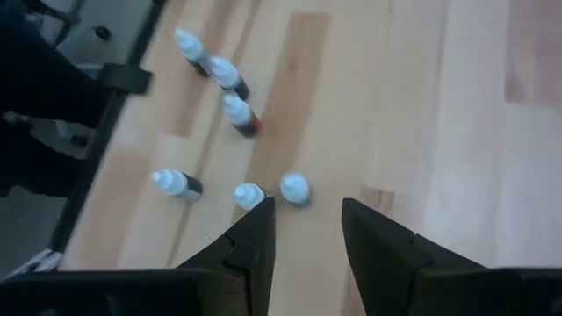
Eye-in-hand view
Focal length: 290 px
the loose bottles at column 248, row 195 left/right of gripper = Left.
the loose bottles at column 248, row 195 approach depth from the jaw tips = 63 mm.
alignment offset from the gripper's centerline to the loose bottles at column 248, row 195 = 32 mm left and 28 mm down.
